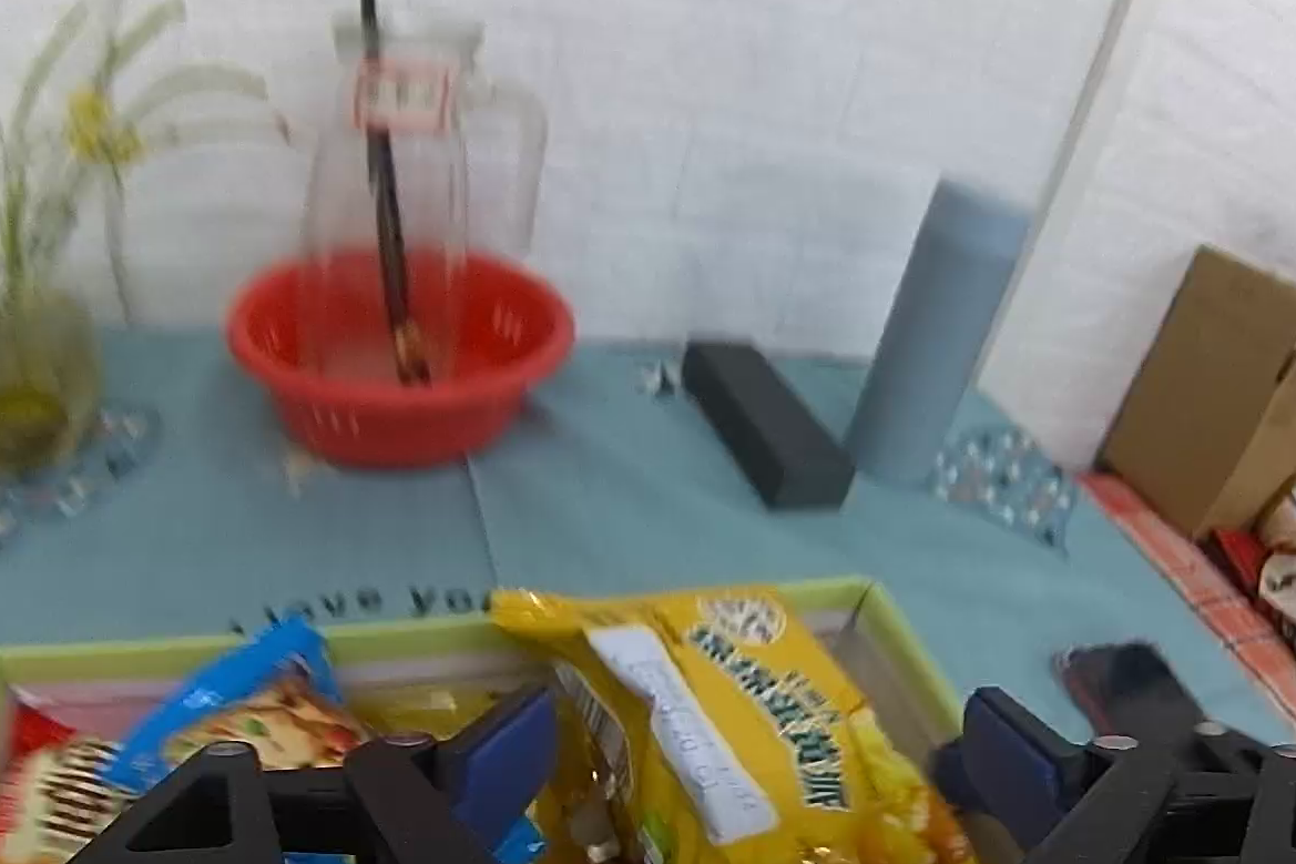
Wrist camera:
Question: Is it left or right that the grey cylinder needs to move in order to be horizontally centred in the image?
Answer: left

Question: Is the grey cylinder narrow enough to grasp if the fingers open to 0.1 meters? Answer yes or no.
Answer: Yes.

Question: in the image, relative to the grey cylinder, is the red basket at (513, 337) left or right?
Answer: left

